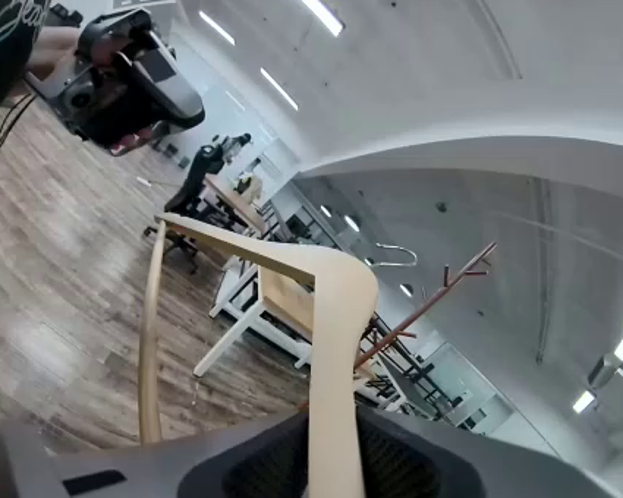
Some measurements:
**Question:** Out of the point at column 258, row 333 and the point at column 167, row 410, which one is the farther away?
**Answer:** the point at column 258, row 333

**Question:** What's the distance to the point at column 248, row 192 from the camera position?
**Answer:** 4.12 meters

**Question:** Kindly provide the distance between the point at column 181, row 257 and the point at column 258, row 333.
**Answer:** 1.16 meters

